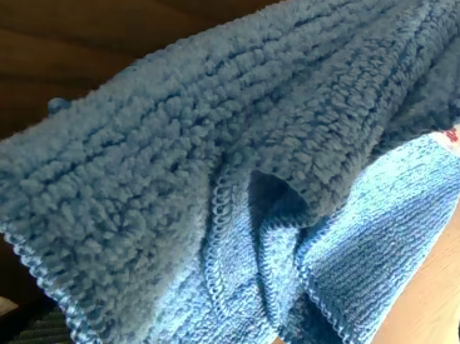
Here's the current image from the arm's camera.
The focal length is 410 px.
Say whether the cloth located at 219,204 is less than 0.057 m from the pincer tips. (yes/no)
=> Yes
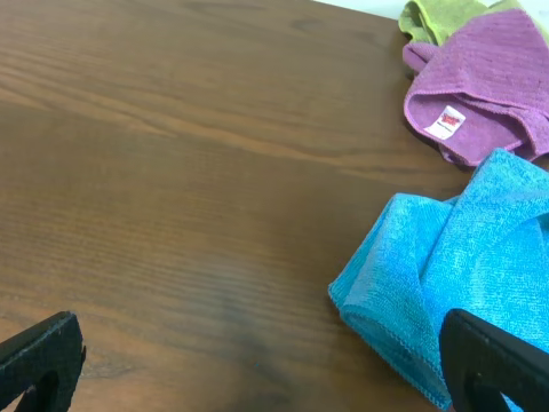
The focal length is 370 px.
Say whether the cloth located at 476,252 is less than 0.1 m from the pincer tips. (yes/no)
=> No
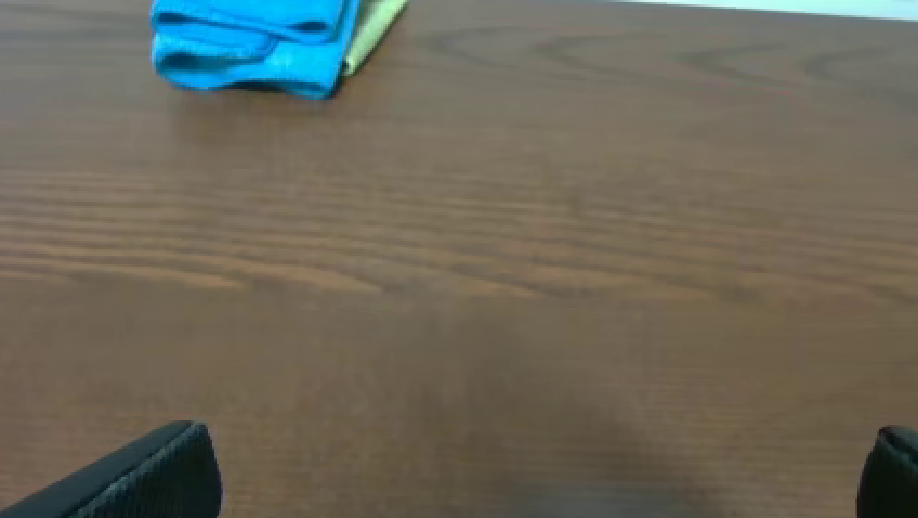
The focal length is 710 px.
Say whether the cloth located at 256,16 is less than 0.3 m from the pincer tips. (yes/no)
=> No
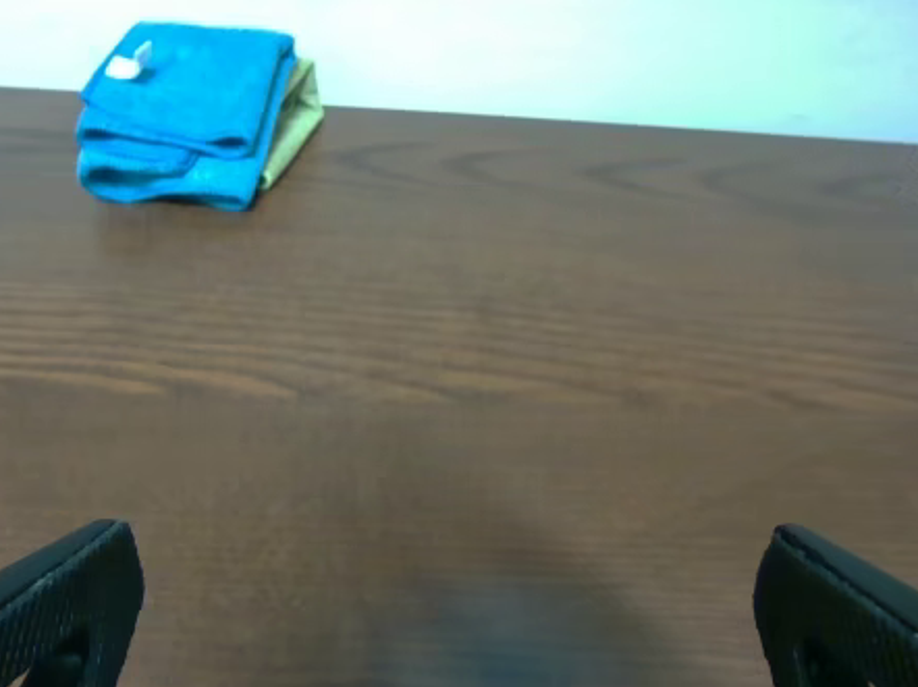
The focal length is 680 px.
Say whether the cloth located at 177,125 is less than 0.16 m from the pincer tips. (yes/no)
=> No
